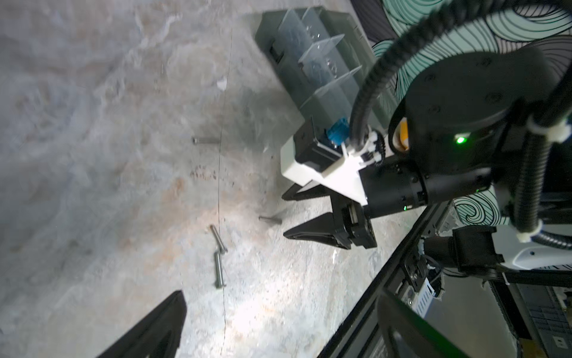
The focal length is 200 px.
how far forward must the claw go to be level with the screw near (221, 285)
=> 9.6 cm.
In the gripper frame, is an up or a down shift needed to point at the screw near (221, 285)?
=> Down.
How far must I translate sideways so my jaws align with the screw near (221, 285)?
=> 7.1 cm to the left.
